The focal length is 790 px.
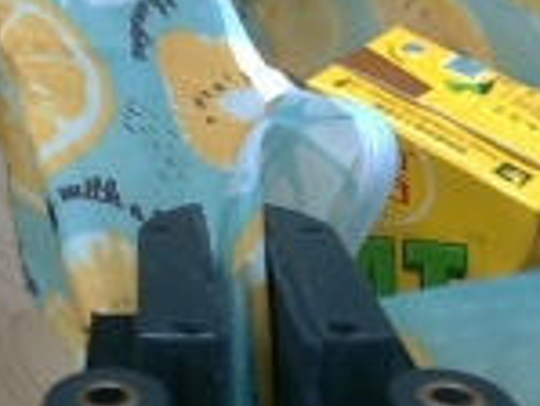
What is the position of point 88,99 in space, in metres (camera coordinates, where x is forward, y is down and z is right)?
(0.160, -0.021, -0.038)

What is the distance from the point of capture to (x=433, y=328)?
0.393ft

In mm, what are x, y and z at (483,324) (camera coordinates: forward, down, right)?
(118, 18, 30)

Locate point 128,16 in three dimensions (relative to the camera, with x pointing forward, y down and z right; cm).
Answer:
(17.1, -4.1, -3.1)

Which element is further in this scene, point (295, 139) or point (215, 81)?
point (215, 81)

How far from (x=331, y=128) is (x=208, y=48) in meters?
0.046

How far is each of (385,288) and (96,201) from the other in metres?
0.084

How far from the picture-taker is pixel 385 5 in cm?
24.3

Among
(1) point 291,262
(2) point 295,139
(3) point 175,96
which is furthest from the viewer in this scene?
(3) point 175,96

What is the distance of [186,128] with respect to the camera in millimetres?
162

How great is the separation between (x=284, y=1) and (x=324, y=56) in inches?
0.85

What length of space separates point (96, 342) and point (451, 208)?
11.1 centimetres

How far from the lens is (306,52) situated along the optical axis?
25.5cm

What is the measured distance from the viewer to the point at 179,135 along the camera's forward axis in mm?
161

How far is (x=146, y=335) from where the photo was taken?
0.077 meters

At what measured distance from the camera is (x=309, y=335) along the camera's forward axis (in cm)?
7.9

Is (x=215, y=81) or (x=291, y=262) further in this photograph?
(x=215, y=81)

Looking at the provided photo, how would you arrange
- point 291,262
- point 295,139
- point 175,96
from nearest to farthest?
point 291,262
point 295,139
point 175,96

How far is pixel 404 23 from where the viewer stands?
0.242 m

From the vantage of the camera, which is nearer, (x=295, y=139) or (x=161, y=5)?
(x=295, y=139)

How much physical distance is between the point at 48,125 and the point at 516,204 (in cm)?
9.7

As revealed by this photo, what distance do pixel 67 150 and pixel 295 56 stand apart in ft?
0.388

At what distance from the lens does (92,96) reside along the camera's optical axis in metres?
0.161
